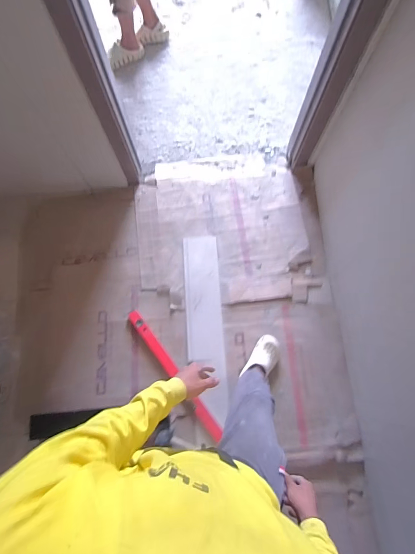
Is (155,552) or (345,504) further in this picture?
(345,504)

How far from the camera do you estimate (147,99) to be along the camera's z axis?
1.722 meters

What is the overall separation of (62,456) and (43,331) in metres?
1.233

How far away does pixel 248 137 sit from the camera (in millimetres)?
1673

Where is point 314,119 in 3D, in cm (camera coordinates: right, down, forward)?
(45.1, -66.4, 127.4)

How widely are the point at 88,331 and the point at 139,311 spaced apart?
0.255 metres

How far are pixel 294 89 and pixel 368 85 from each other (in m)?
0.821

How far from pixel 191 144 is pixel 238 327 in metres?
1.040

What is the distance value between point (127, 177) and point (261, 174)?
69.7cm

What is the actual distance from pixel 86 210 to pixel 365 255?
4.389 ft

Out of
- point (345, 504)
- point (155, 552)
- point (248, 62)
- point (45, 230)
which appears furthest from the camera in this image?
point (248, 62)

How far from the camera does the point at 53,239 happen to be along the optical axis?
148.5 cm

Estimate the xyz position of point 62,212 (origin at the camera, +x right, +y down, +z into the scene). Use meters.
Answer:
(-0.740, -0.325, 1.498)

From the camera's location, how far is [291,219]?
1495 mm

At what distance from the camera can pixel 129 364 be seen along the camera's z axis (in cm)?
130.2

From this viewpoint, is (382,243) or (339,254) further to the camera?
(339,254)

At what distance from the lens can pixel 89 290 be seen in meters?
1.402

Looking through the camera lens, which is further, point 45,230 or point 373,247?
point 45,230

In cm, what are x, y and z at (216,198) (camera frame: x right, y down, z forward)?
(4.3, -40.4, 154.3)

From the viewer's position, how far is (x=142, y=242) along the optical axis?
146.9 centimetres

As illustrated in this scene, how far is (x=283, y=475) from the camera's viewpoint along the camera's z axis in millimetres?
654

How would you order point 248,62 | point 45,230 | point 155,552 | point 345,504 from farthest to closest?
point 248,62 → point 45,230 → point 345,504 → point 155,552

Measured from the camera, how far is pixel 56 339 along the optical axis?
1.351 m
